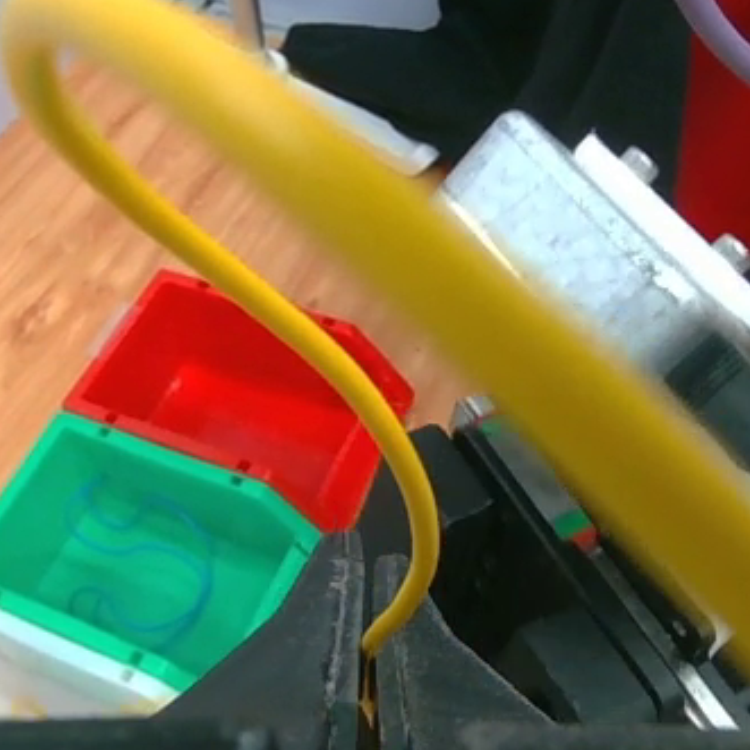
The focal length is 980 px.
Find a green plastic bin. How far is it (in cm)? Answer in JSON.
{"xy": [139, 547], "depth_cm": 61.8}
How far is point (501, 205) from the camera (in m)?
0.12
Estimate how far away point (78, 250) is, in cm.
75.7
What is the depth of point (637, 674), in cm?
14.5
